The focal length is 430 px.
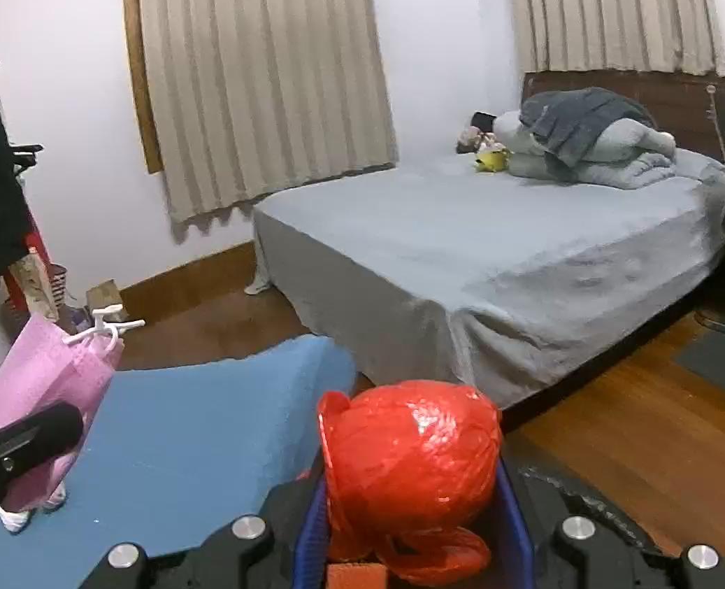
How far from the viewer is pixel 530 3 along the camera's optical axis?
90.81 inches

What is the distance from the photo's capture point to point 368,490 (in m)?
0.088

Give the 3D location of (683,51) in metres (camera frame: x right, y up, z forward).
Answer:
(1.640, 1.403, 1.543)

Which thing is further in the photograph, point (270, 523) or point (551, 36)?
point (551, 36)

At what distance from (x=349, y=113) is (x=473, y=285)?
7.327 ft

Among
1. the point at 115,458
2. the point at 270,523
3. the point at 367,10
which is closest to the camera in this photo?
the point at 270,523

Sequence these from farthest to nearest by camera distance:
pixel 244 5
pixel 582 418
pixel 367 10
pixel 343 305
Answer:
pixel 367 10
pixel 244 5
pixel 343 305
pixel 582 418

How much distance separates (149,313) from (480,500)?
2731mm

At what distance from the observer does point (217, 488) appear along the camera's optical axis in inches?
15.06

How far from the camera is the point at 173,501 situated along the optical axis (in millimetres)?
373

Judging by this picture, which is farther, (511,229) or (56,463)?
(511,229)

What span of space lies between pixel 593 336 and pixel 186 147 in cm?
234.8

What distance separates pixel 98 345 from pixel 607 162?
68.28 inches

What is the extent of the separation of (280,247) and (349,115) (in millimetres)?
1287

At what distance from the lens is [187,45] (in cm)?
209.3

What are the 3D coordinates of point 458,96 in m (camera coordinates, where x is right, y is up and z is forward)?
(0.699, 1.555, 3.025)

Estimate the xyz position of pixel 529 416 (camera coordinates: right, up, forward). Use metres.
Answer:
(0.447, -0.324, 1.054)

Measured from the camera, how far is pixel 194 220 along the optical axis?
8.354 ft

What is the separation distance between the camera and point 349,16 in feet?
8.003

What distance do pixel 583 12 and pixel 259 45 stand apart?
2001 millimetres

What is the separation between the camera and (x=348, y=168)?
2827 mm

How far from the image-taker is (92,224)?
224.9 centimetres

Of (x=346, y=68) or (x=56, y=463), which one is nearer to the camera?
(x=56, y=463)
